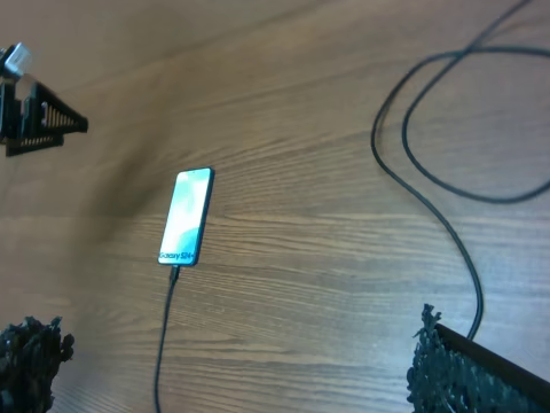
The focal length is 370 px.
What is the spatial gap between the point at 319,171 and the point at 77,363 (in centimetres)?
49.6

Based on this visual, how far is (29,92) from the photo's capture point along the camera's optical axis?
435 millimetres

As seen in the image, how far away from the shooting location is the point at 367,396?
38.0 centimetres

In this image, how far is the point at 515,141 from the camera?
0.408 meters

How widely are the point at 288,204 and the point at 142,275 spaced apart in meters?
0.270

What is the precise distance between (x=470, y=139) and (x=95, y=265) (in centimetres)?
61.6

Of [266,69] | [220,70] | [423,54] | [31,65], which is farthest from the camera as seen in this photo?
[31,65]

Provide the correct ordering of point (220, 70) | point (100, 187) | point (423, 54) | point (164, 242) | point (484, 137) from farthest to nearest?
point (100, 187) → point (220, 70) → point (164, 242) → point (423, 54) → point (484, 137)

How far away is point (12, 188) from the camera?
950mm

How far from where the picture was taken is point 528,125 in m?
0.408

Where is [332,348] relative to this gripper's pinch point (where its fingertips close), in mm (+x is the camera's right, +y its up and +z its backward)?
(71, -120, -317)

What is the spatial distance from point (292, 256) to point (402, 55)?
305 millimetres

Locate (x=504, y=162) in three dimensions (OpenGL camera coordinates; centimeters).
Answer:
(23.5, 4.6, -40.5)

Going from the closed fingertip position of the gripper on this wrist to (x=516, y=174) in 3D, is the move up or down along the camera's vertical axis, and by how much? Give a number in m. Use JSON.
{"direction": "up", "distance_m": 0.066}

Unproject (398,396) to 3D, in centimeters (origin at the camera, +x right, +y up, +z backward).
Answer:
(11.7, -18.2, -36.8)

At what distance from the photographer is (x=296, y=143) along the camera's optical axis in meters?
0.539

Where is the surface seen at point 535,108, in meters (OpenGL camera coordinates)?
(0.270, 0.102, -0.411)

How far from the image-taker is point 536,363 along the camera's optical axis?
13.14 inches

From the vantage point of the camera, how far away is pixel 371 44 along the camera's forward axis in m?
0.543

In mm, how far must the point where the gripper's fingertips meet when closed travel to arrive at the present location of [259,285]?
392

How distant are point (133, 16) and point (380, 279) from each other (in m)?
0.669

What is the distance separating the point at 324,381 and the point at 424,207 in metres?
0.217

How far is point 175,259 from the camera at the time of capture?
556 mm

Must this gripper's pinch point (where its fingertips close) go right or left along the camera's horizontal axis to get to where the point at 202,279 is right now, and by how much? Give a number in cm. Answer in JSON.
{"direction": "left", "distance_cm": 9.6}

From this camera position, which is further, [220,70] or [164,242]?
[220,70]

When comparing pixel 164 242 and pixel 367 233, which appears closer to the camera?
pixel 367 233
